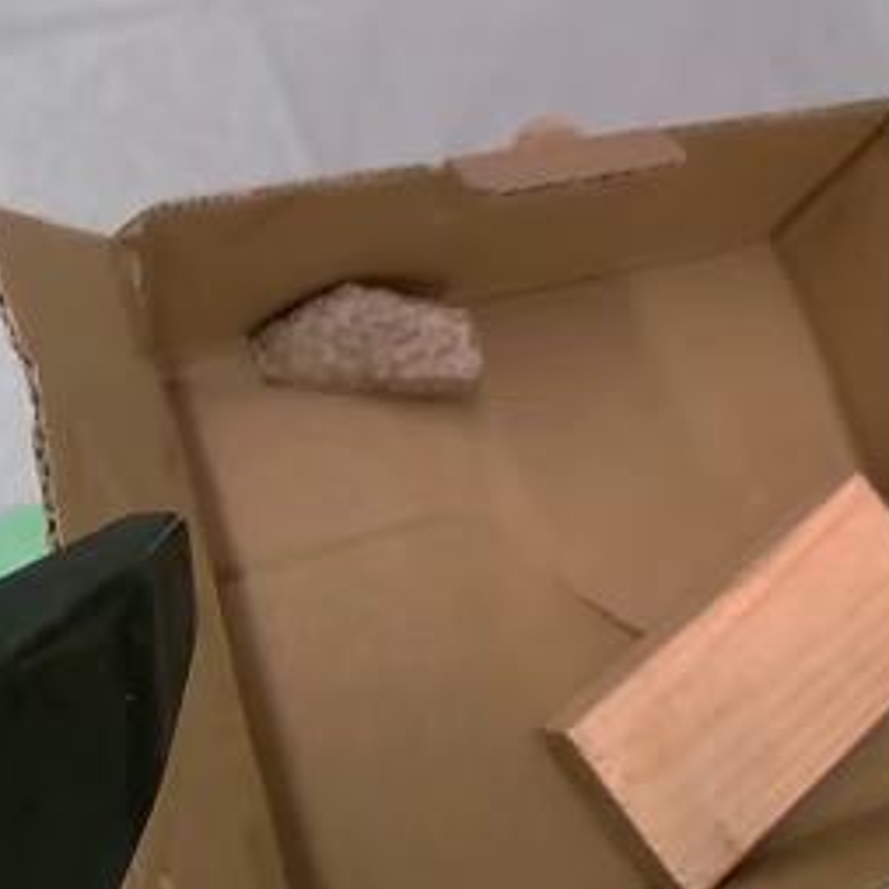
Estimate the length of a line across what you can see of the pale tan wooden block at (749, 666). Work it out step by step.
True size ≈ 5.9 cm
Edge pixels: (701, 610), (833, 764)
Size in the image = sqrt((833 - 701)^2 + (764 - 610)^2) = 203 px
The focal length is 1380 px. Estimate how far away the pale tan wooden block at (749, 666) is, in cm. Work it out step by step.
Depth = focal length * true size / size in the image = 1380 * 5.9 / 203 = 40.1 cm
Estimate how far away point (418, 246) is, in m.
0.400
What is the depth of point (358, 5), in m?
0.484
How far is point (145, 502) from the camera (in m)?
0.282
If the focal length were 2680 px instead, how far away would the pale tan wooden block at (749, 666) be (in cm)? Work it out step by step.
Depth = focal length * true size / size in the image = 2680 * 5.9 / 203 = 77.9 cm
